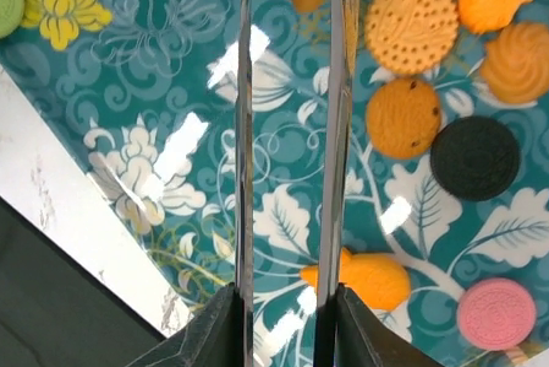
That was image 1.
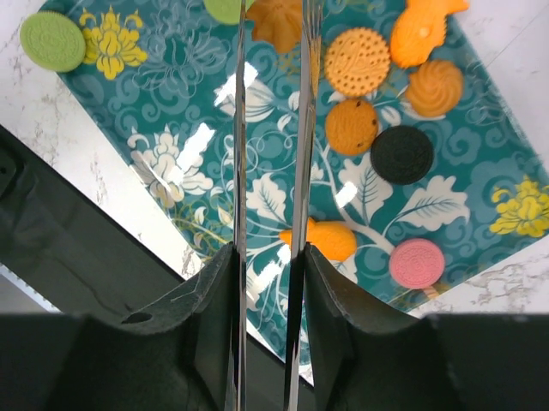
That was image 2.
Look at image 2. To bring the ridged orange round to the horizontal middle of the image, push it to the left.
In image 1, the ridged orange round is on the right.
